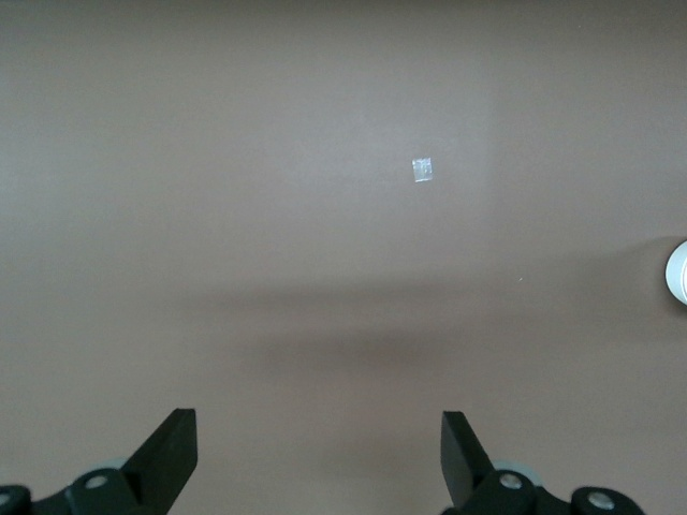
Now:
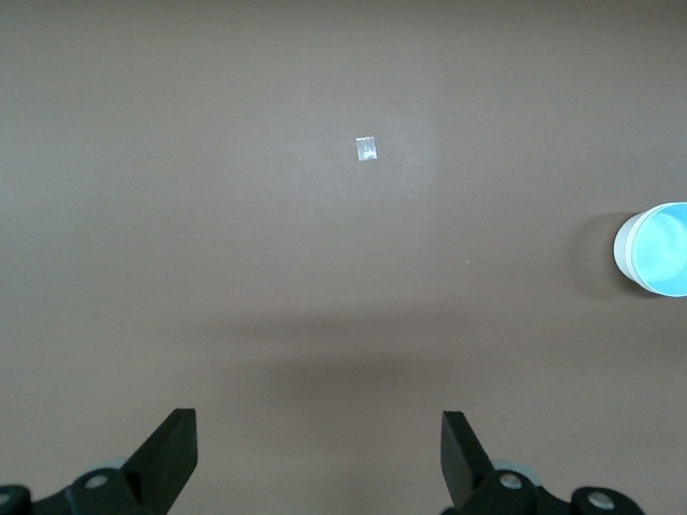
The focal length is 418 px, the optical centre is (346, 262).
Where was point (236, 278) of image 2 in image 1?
[293, 294]
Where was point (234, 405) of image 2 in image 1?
[288, 414]
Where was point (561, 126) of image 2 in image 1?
[618, 148]
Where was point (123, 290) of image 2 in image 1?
[184, 303]
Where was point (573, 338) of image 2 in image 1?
[620, 357]
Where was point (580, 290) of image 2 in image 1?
[629, 310]
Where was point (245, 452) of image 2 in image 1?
[297, 458]
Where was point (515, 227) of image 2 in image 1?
[567, 249]
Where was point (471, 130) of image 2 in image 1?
[527, 152]
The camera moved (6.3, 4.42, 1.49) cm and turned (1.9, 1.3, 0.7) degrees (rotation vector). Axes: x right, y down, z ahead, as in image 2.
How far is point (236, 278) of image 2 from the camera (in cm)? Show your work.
Same point in image 1: (293, 294)
Lens distortion: small
Corrected for the turn = (293, 294) rotated by (-1.9, -1.3, -0.7) degrees = (284, 309)
Disparity in x = 284 - 236 = 48 px
Pixels from centre = 284 - 346 = -62 px
Depth = (focal length · move right - pixels from centre · move ahead) / disparity = (418 · 6.3 - (-62) · 1.49) / 48 = (2633.4 - (-92.38)) / 48 = 2725.78 / 48 = 56.8 cm
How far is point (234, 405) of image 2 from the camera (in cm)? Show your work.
Same point in image 1: (288, 414)
Lens distortion: small
Corrected for the turn = (288, 414) rotated by (-1.9, -1.3, -0.7) degrees = (279, 431)
Disparity in x = 279 - 234 = 45 px
Pixels from centre = 279 - 346 = -67 px
Depth = (focal length · move right - pixels from centre · move ahead) / disparity = (418 · 6.3 - (-67) · 1.49) / 45 = (2633.4 - (-99.83)) / 45 = 2733.23 / 45 = 60.7 cm
